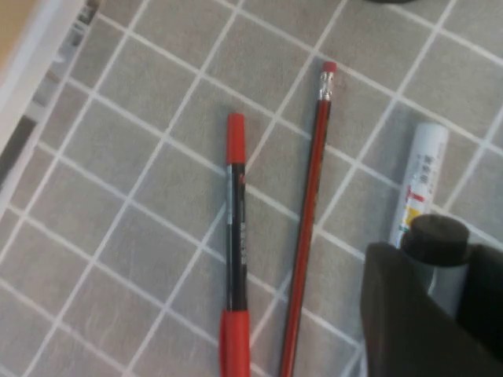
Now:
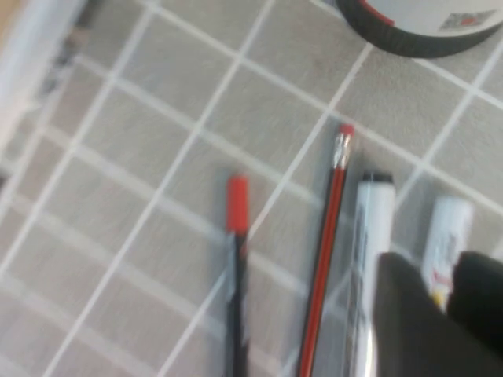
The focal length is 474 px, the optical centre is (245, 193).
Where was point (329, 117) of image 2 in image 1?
[315, 58]
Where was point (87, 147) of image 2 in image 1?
[104, 96]
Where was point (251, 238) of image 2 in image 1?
[248, 169]
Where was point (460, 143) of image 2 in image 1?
[429, 76]
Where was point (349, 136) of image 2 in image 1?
[332, 73]
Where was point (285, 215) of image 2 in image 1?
[278, 147]
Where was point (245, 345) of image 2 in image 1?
[246, 260]
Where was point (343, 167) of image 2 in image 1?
[327, 100]
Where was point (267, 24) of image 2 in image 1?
out of view
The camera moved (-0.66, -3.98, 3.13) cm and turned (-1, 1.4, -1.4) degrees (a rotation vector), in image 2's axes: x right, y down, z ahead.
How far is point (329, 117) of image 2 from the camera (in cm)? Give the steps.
Same point in image 1: (315, 58)
Lens distortion: small
With the camera's turn undone = (315, 58) rotated by (1, -1.4, 1.4) degrees = (307, 51)
Parallax in y = 51 − 117 = -66 px
Pixels from centre = 51 − 193 = -142 px
Depth = (focal length × move down − pixels from centre × move ahead) ÷ parallax = (474 × (-3.98) − (-142) × 3.13) ÷ (-66) = (-1886.52 − (-444.46)) ÷ (-66) = -1442.06 ÷ (-66) = 21.8 cm
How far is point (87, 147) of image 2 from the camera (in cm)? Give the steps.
Same point in image 1: (104, 96)
Lens distortion: small
With the camera's turn undone = (104, 96) rotated by (1, -1.4, 1.4) degrees = (93, 83)
Parallax in y = 83 − 147 = -64 px
Pixels from centre = 83 − 193 = -110 px
Depth = (focal length × move down − pixels from centre × move ahead) ÷ parallax = (474 × (-3.98) − (-110) × 3.13) ÷ (-64) = (-1886.52 − (-344.3)) ÷ (-64) = -1542.22 ÷ (-64) = 24.1 cm
